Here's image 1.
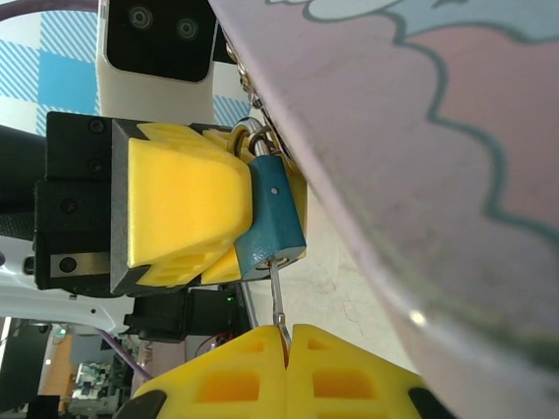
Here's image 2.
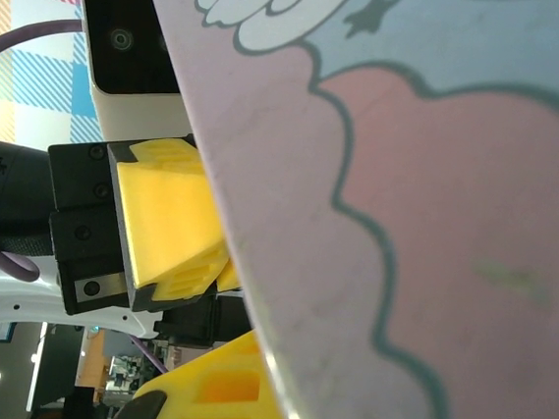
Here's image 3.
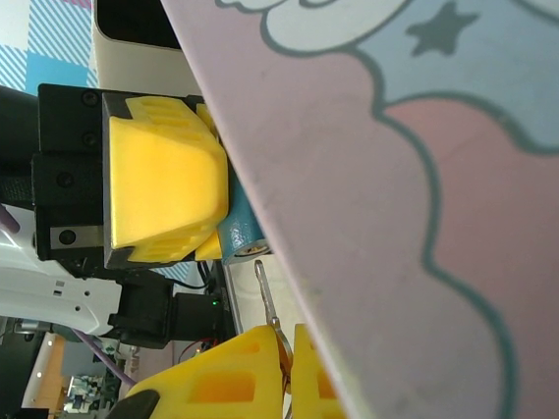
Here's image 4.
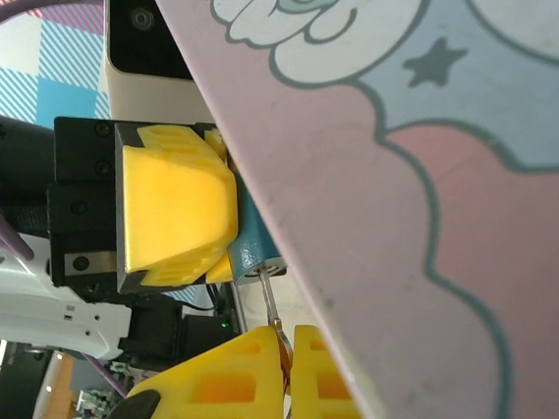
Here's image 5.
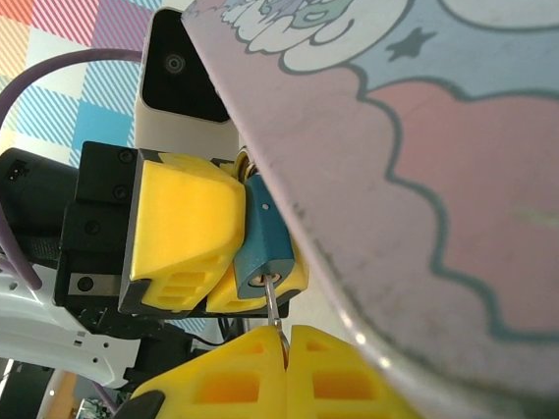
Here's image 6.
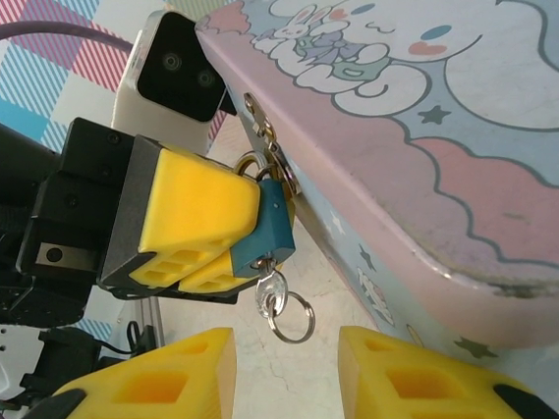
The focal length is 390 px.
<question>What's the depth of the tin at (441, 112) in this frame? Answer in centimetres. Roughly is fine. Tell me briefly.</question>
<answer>Somewhere near 7 centimetres.</answer>
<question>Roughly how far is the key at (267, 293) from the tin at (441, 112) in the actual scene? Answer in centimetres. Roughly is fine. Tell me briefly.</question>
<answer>About 7 centimetres, straight-line.</answer>
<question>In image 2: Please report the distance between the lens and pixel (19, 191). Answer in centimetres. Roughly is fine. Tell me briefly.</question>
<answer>I'd say 20 centimetres.</answer>
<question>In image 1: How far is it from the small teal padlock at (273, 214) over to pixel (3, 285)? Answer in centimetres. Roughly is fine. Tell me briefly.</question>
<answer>They're about 39 centimetres apart.</answer>
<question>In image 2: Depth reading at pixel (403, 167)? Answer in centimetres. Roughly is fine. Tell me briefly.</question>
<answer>Around 5 centimetres.</answer>
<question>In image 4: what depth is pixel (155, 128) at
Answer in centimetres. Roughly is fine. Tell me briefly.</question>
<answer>Estimated at 13 centimetres.</answer>
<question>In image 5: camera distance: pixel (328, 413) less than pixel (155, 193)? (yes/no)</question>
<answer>Yes.</answer>
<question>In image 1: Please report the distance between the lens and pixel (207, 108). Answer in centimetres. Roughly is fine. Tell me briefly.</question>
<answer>About 17 centimetres from the camera.</answer>
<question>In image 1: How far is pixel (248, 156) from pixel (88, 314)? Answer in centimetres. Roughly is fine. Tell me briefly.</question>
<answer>My estimate is 40 centimetres.</answer>
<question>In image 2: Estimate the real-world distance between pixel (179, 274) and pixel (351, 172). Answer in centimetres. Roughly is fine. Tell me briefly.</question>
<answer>About 7 centimetres.</answer>
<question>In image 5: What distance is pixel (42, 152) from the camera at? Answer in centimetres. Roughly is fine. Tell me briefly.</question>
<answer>It's about 65 centimetres away.</answer>
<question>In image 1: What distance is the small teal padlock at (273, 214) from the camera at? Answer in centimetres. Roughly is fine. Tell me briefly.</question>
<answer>It's roughly 9 centimetres from the lens.</answer>
